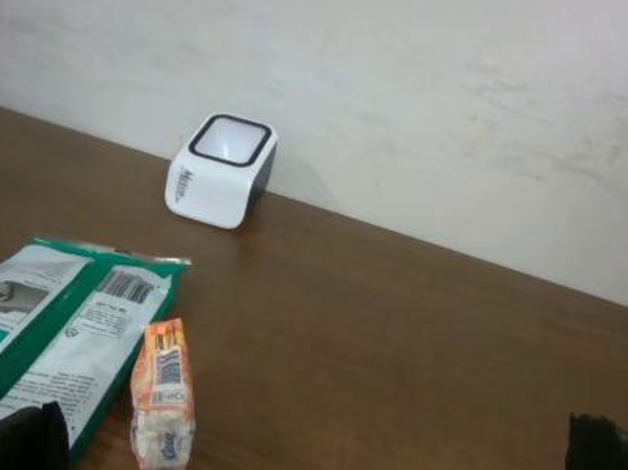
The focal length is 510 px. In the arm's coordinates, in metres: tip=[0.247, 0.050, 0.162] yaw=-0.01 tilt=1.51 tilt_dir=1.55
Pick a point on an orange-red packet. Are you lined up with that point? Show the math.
Orange-red packet: at (162, 434)
Going straight down, the gripper lands: below the image
Gap right in the image ≈ -0.048 m
Gap up in the image ≈ 0.119 m
Image right, in the arm's axes = (cos(yaw), sin(yaw)) = (cos(-0.01), sin(-0.01)) = (1.000, -0.010)
Image up, in the arm's axes = (-sin(yaw), cos(yaw)) = (0.010, 1.000)
Move = gap right × image right + gap up × image up = -0.048 × (1.000, -0.010) + 0.119 × (0.010, 1.000) = (-0.047, 0.119) m
New position = tip + move = (0.247, 0.050) + (-0.047, 0.119) = (0.200, 0.169) m
Length of the move = √((-0.047)² + 0.119²) = 0.128 m
Lined up (within 0.02 m)? 0.128 ≥ 0.02, so no
